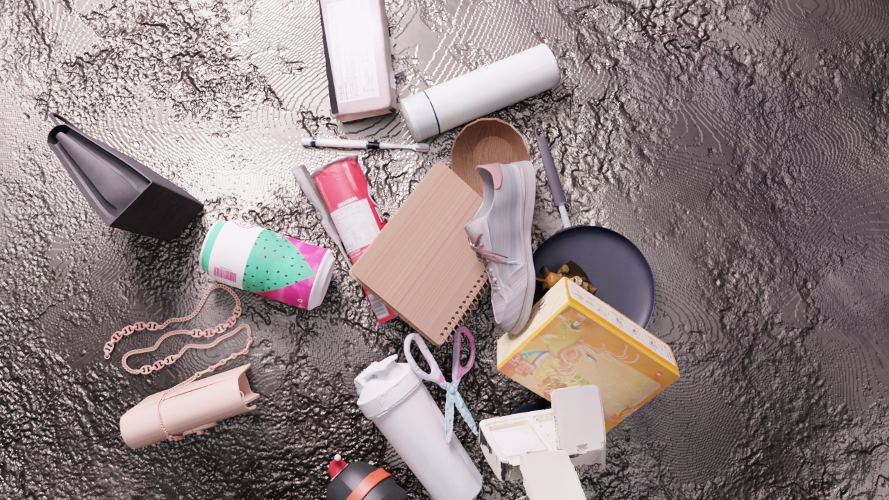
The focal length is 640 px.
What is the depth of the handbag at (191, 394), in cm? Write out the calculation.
Edge pixels: (119, 424), (249, 366)
Physical span parallel to the image plane ~ 18.9 cm
Apparent span = sqrt((249 - 119)**2 + (424 - 366)**2) = 142 px
Depth = focal length * physical span / apparent span = 640 * 18.9 / 142 = 85.2 cm
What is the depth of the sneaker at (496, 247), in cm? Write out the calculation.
Edge pixels: (507, 163), (505, 332)
Physical span parallel to the image plane ~ 22.6 cm
Apparent span = sqrt((507 - 505)**2 + (332 - 163)**2) = 169 px
Depth = focal length * physical span / apparent span = 640 * 22.6 / 169 = 85.6 cm
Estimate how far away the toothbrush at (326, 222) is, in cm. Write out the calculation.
Edge pixels: (295, 167), (351, 265)
Physical span parallel to the image plane ~ 16.2 cm
Apparent span = sqrt((351 - 295)**2 + (265 - 167)**2) = 113 px
Depth = focal length * physical span / apparent span = 640 * 16.2 / 113 = 91.8 cm
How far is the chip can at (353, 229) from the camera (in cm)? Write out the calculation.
Edge pixels: (327, 163), (396, 317)
Physical span parallel to the image plane ~ 23.6 cm
Apparent span = sqrt((396 - 327)**2 + (317 - 163)**2) = 169 px
Depth = focal length * physical span / apparent span = 640 * 23.6 / 169 = 89.4 cm
